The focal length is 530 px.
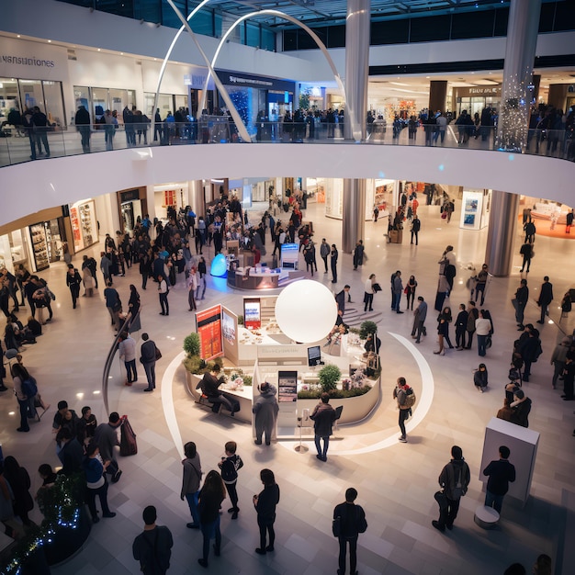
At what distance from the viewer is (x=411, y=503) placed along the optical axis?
8.25 m

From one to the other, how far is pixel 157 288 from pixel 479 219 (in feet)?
56.8

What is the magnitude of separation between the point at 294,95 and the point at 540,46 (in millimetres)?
16192

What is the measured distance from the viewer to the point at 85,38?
1852 centimetres

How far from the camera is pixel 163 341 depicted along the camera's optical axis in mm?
14164

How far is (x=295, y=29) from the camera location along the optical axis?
33.6 metres

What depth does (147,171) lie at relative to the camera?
57.2ft

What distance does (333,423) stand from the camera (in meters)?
9.55

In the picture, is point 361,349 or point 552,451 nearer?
point 552,451

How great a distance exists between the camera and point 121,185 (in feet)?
53.6

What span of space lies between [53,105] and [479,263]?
57.3 ft

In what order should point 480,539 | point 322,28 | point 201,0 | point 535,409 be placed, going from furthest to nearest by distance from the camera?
1. point 322,28
2. point 201,0
3. point 535,409
4. point 480,539

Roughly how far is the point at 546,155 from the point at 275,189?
24427mm

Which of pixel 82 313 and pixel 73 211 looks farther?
pixel 73 211

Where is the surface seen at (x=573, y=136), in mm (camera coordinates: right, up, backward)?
(6980, 3686, -13031)

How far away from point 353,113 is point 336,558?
1713 cm

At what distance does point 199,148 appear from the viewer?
18.8m

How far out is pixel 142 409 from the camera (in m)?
10.9

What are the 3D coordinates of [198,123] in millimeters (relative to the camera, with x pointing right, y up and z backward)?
(-3111, 5755, -18750)

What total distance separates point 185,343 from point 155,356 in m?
0.87

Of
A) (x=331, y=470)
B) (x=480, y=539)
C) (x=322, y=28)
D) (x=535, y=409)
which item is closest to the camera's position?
(x=480, y=539)

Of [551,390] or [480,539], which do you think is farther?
[551,390]

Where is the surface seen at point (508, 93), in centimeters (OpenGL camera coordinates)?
(717, 631, -1734)
